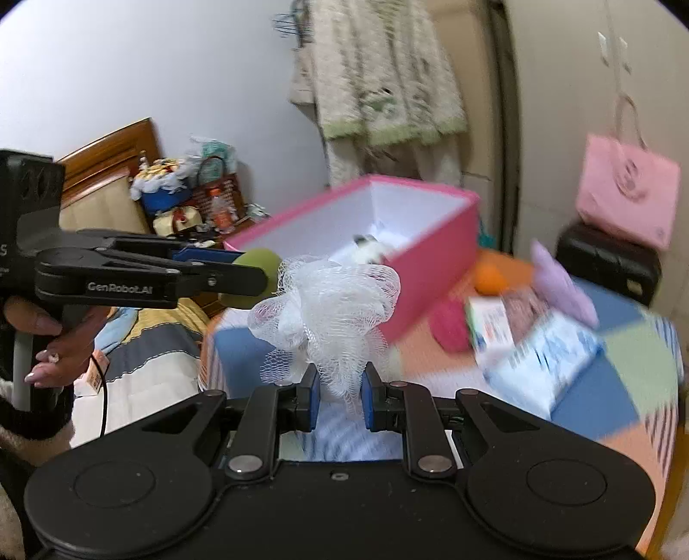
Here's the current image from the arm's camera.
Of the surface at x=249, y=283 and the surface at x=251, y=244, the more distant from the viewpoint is the surface at x=251, y=244.
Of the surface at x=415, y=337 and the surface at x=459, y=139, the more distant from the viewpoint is the surface at x=459, y=139.
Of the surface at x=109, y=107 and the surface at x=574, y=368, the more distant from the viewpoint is the surface at x=109, y=107.
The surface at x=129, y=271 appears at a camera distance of 13.0cm.
